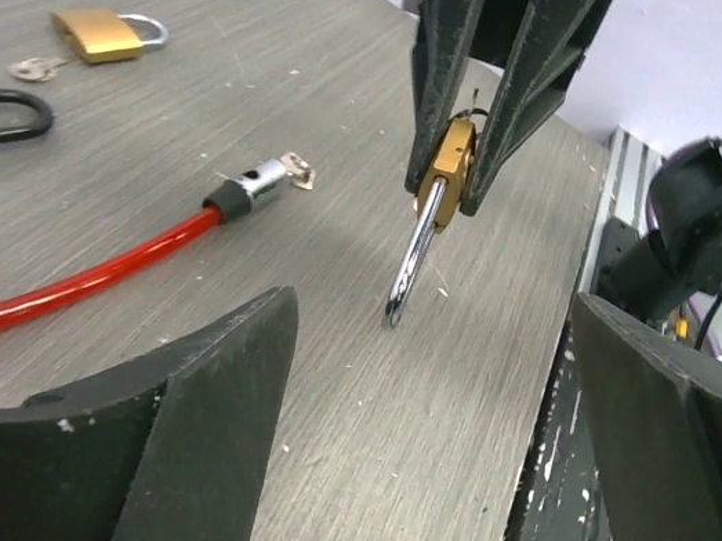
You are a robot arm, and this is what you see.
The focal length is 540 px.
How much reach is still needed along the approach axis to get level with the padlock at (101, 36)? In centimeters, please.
27.2 centimetres
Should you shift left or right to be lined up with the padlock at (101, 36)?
left
